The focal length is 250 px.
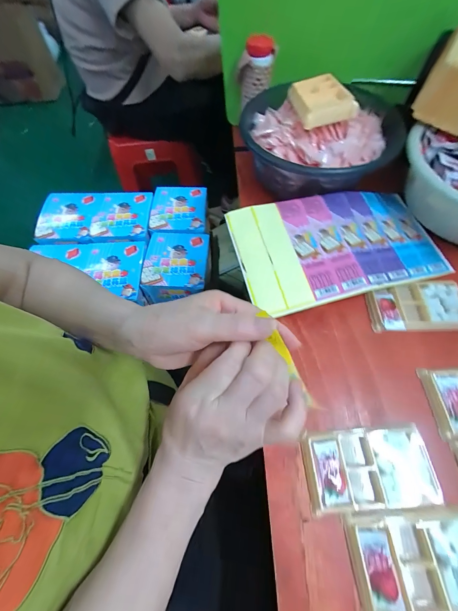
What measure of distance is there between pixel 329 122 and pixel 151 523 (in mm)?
574

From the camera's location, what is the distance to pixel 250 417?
178 mm

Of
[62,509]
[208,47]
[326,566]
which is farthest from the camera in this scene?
[208,47]

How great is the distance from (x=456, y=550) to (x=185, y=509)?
27.1cm

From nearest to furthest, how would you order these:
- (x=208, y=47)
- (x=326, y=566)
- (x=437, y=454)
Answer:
(x=326, y=566) → (x=437, y=454) → (x=208, y=47)

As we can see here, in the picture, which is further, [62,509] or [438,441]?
[438,441]

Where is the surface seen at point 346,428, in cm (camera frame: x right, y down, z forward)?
(14.0, 14.7, 29.7)

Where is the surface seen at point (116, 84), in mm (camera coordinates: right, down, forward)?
(-333, -657, 742)

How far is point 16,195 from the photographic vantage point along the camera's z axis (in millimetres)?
1934

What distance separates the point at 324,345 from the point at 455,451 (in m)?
0.180

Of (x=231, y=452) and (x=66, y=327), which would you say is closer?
(x=231, y=452)

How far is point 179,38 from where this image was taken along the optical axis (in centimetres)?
60.7

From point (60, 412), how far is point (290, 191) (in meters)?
0.447

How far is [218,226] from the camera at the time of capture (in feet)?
4.175

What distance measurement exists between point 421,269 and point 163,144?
935 mm

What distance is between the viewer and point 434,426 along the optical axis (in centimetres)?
29.3

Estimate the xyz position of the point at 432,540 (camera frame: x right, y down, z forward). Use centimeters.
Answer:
(20.3, 23.4, 24.9)

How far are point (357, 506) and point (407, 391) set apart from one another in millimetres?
147

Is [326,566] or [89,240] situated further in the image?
[89,240]

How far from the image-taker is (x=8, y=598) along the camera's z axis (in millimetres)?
148

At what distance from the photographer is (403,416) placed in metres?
0.301

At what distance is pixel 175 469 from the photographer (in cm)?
20.7

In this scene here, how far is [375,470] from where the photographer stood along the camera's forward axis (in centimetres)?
27.3
